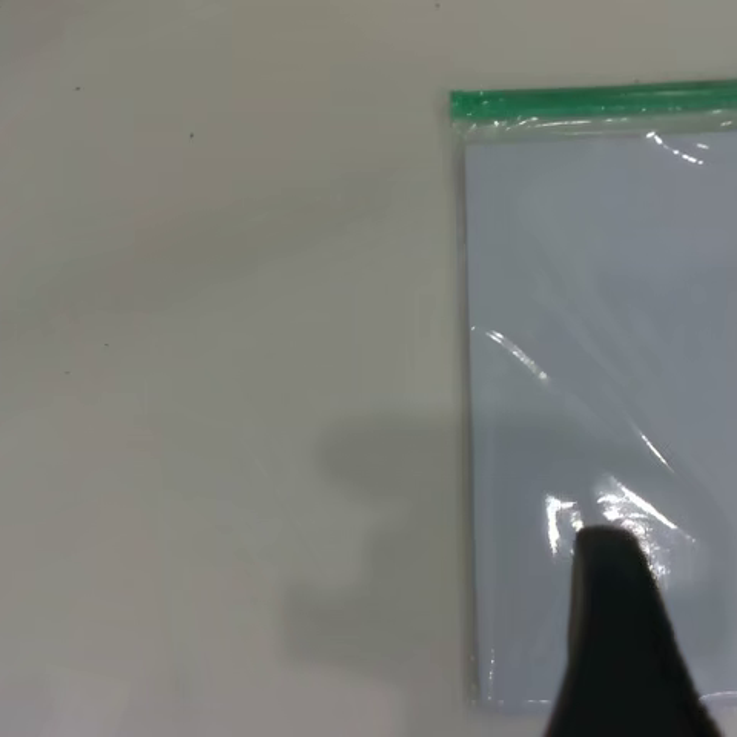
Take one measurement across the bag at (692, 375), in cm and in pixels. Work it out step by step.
Real size ≈ 23.4 cm
Opposite edges: (684, 84), (702, 690)
Size in pixels = sqrt((702 - 684)^2 + (690 - 84)^2) = 606 px
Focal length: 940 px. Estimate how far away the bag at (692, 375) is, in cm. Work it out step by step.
Depth = focal length * real size / size in pixels = 940 * 23.4 / 606 = 36.3 cm
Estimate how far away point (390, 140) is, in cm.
38.6
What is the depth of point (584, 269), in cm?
37.0
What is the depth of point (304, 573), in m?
0.362
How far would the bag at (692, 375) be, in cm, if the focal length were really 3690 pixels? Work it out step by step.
Depth = focal length * real size / size in pixels = 3690 * 23.4 / 606 = 142.5 cm
